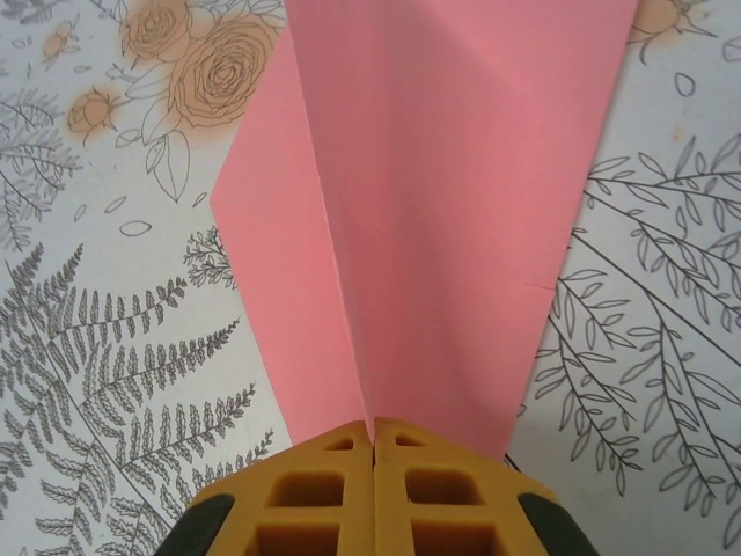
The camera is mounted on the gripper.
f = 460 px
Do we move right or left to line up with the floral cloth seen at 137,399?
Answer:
left
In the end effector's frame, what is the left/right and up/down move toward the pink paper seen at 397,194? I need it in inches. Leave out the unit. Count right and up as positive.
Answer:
(0.2, 1.6)
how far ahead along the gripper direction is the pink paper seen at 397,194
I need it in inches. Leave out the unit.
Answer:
1.6
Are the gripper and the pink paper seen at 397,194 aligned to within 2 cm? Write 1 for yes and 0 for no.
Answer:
0
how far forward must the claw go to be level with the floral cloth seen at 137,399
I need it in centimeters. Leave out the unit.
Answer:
3.0
